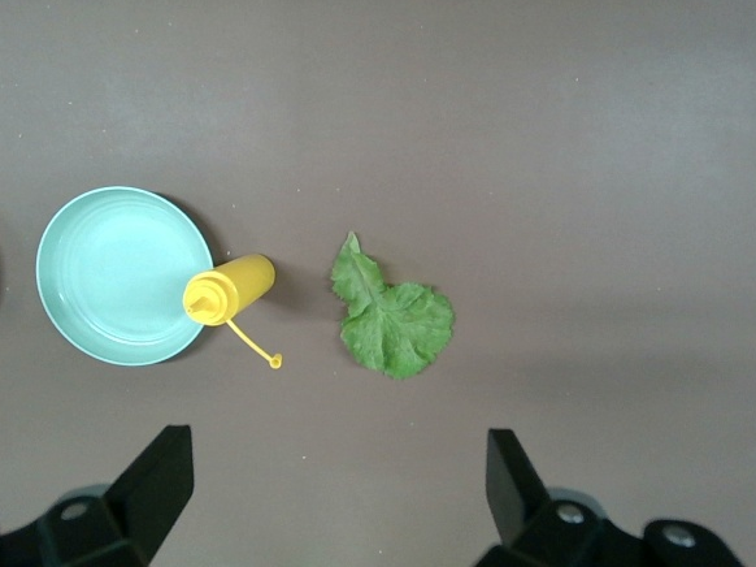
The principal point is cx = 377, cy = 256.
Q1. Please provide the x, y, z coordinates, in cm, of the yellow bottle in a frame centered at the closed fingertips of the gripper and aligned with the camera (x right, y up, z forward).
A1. (-11.9, 3.0, 25.1)

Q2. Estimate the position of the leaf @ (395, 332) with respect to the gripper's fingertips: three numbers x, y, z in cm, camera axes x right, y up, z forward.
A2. (3.1, -2.3, 39.4)

